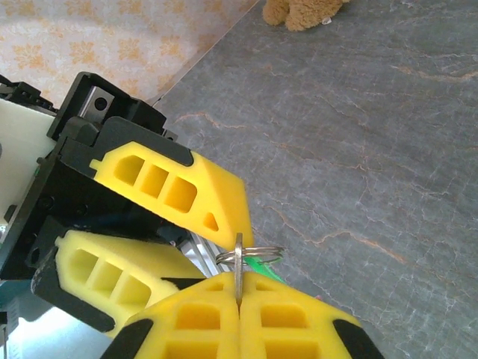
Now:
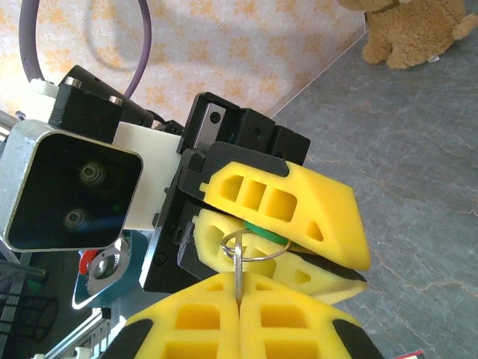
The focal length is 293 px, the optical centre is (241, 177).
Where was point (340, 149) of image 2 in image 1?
[245, 114]
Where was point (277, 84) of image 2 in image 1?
[180, 47]
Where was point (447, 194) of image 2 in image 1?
[339, 151]
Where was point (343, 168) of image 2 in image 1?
[248, 133]
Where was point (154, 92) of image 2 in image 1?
[27, 52]
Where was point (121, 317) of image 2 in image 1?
[20, 319]
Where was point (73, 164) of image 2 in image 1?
moved
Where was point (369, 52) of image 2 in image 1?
[268, 12]
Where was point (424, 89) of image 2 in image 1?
[319, 51]
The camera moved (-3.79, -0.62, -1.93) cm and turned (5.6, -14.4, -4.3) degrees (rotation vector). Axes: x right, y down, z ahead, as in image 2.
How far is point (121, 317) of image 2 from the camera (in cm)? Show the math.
Match in image 1: (20, 319)
Lens distortion: small
With the camera's turn undone = (20, 319) rotated by (-5.6, 14.4, 4.3) degrees = (102, 319)
Parallax in x = 102 − 121 = -19 px
Pixels from centre = 102 − 241 = -139 px
Depth = (focal length × move right − pixels from centre × move ahead) / parallax = (293 × (-3.79) − (-139) × (-1.93)) / (-19) = (-1110.47 − 268.27) / (-19) = -1378.74 / (-19) = 72.6 cm
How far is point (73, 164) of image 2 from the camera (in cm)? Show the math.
Match in image 1: it moved, so can't triangulate
Estimated depth ≈ 10.6 cm
